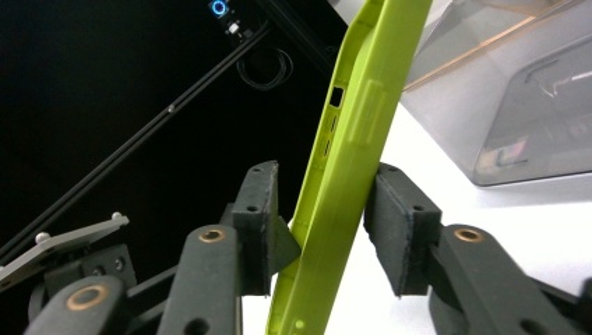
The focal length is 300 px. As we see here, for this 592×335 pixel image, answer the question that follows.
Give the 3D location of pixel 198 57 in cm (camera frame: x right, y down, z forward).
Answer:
(-40.8, -46.4, 128.3)

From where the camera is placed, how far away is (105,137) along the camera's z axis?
1.09m

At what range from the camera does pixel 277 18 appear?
141.0cm

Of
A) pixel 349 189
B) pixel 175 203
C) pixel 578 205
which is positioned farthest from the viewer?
pixel 175 203

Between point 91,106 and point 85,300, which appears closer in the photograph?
point 85,300

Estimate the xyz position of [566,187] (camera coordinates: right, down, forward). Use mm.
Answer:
(157, 12, 174)

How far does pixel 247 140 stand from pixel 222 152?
132 millimetres

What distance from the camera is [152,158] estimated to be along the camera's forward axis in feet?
3.79

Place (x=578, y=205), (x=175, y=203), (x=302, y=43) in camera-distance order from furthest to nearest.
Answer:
(x=302, y=43), (x=175, y=203), (x=578, y=205)

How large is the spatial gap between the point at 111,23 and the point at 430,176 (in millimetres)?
1293

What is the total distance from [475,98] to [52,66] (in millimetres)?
1320

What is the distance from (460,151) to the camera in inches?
8.34

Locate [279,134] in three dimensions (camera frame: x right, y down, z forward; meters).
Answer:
(-0.072, -0.153, 1.437)

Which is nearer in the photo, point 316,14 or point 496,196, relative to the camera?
point 496,196

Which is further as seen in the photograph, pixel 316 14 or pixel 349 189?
pixel 316 14

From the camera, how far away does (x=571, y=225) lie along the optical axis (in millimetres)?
157

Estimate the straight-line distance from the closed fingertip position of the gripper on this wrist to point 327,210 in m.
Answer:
0.01

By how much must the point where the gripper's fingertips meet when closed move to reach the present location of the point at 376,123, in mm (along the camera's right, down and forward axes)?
(21, -23, 1)

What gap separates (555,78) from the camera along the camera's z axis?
0.14 metres

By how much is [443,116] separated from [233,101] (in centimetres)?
124.8

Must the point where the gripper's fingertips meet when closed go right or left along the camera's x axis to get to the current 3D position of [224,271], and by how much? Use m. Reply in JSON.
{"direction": "left", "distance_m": 0.023}

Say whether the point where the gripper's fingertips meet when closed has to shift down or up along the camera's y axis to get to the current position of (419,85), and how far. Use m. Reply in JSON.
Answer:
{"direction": "up", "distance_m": 0.058}

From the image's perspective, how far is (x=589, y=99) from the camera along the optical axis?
14.3 cm

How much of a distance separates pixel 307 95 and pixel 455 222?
1.35 m

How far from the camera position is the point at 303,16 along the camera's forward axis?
4.658ft

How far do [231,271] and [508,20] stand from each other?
0.17 m

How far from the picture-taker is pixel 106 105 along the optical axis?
1098 millimetres
